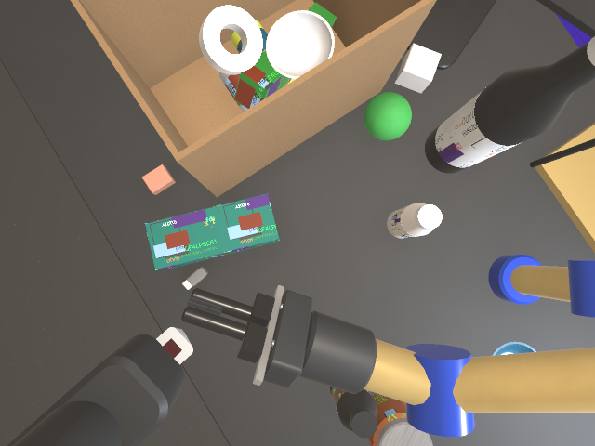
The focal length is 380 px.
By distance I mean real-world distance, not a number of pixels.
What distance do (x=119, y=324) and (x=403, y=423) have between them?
1.27 meters

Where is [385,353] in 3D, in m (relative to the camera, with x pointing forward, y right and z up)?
(0.306, 0.071, -0.105)

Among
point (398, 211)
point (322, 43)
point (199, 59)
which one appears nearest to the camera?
point (322, 43)

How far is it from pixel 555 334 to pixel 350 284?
1.045 feet

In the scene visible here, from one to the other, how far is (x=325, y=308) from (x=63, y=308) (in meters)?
1.29

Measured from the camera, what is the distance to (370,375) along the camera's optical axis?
0.961 ft

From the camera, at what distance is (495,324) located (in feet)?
1.86

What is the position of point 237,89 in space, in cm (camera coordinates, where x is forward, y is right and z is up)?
(46.0, -7.3, 16.2)

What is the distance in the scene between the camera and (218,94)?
1.888 ft

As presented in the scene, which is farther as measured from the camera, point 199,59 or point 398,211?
point 199,59

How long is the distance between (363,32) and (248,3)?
0.548ft

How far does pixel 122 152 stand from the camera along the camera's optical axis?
56.5 centimetres

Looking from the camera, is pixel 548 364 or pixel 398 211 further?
pixel 398 211

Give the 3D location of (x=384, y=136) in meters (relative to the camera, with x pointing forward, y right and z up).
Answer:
(0.541, 0.124, 0.124)

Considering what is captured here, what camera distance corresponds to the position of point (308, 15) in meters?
0.45

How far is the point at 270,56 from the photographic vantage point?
44.7 centimetres

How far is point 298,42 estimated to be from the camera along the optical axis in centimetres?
46.1

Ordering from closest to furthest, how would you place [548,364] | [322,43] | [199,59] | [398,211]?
[548,364], [322,43], [398,211], [199,59]

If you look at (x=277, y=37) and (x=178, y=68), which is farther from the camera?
(x=178, y=68)

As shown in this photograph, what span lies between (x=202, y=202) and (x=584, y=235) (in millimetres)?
585

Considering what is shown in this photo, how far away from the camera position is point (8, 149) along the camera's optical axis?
1473mm

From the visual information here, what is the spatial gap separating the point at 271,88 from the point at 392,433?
1.433 feet

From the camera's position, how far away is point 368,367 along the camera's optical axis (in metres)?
0.29
